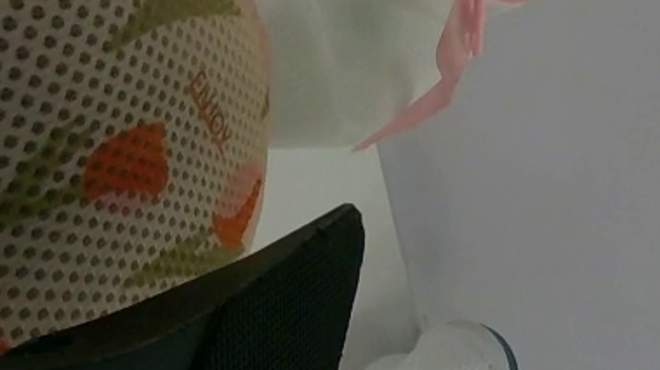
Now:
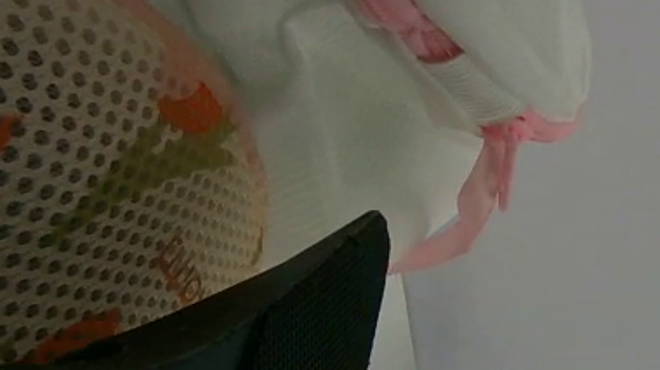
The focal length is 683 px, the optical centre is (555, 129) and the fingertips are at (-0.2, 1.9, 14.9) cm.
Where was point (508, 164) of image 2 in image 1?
[477, 14]
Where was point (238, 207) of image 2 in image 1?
[248, 59]
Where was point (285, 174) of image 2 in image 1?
[283, 48]
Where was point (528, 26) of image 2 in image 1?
out of view
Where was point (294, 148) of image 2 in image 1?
[288, 24]
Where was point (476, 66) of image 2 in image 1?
out of view
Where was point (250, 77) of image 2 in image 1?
out of view
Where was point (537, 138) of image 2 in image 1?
out of view
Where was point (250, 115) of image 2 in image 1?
out of view
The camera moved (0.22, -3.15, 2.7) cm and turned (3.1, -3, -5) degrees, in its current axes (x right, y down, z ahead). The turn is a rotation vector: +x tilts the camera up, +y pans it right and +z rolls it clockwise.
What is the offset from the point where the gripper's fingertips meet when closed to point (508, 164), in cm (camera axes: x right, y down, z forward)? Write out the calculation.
Same point in image 1: (477, 14)
Lens distortion: small
With the camera's turn undone = (477, 14) rotated by (-3.1, 3, 5) degrees = (522, 47)
Shift in y = 47 - 164 = -117 px
Pixels from centre = 47 - 129 = -82 px
Depth = (focal length · move down - pixels from centre · move ahead) / shift = (683 · (-3.15) - (-82) · 2.7) / (-117) = (-2151.45 - (-221.4)) / (-117) = -1930.05 / (-117) = 16.5 cm
Right of the camera = (x - centre x) · depth / focal length = (508 - 555) · 16.5 / 683 = -1.1 cm
Down from the camera = (y - centre y) · depth / focal length = (164 - 129) · 16.5 / 683 = 0.8 cm
From the fingertips = (right, down, depth) - fingertips = (-1.1, 0.8, 16.5) - (-0.2, 1.9, 14.9) = (-0.9, -1.1, 1.6) cm
Would closing now pinch that exact spot? no
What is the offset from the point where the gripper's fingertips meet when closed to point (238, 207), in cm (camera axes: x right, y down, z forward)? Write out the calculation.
Same point in image 1: (248, 59)
Lens distortion: small
With the camera's turn undone = (248, 59) rotated by (-3.1, 3, 5) degrees = (297, 73)
Shift in y = 73 - 207 = -134 px
Pixels from centre = 73 - 129 = -56 px
Depth = (focal length · move down - pixels from centre · move ahead) / shift = (683 · (-3.15) - (-56) · 2.7) / (-134) = (-2151.45 - (-151.2)) / (-134) = -2000.25 / (-134) = 14.9 cm
Right of the camera = (x - centre x) · depth / focal length = (238 - 555) · 14.9 / 683 = -6.9 cm
Down from the camera = (y - centre y) · depth / focal length = (207 - 129) · 14.9 / 683 = 1.7 cm
From the fingertips = (right, down, depth) - fingertips = (-6.9, 1.7, 14.9) - (-0.2, 1.9, 14.9) = (-6.7, -0.2, 0.0) cm
Would closing now pinch that exact spot? no
